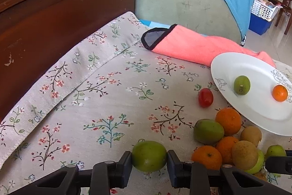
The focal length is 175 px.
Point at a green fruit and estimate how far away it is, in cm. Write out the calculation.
Position in the image: (149, 156)
Edges: (149, 140), (149, 173)
Span in pixels = 173 − 140 = 33 px
Physical span ≈ 2.8 cm
Depth = focal length × physical span ÷ span in pixels = 175 × 2.8 ÷ 33 = 14.8 cm
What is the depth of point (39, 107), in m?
0.190
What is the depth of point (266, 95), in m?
0.253
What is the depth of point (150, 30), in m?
0.360
